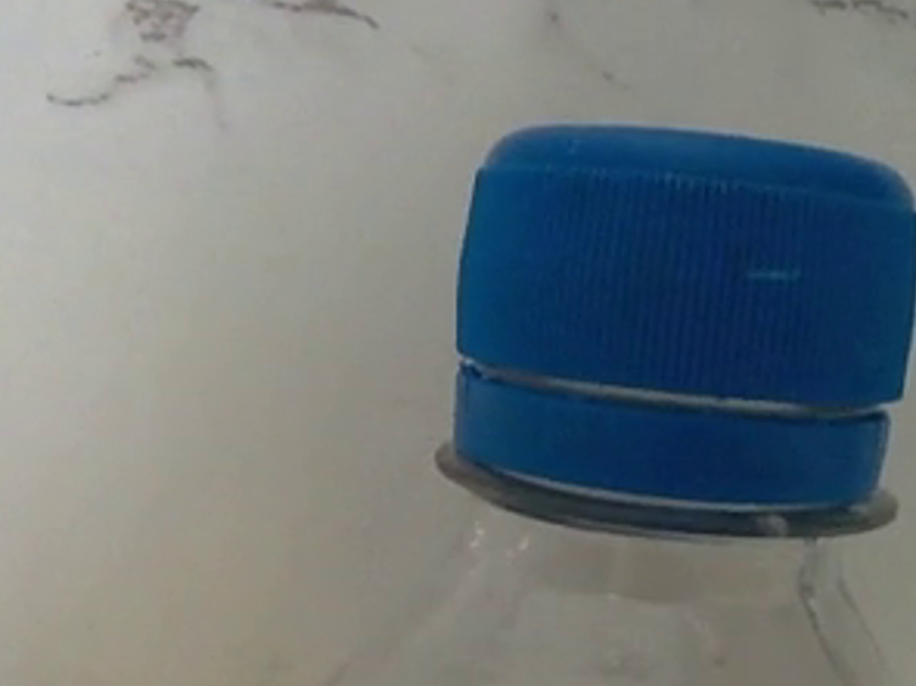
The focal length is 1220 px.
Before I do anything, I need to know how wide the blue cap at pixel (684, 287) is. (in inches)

approximately 1.2 inches

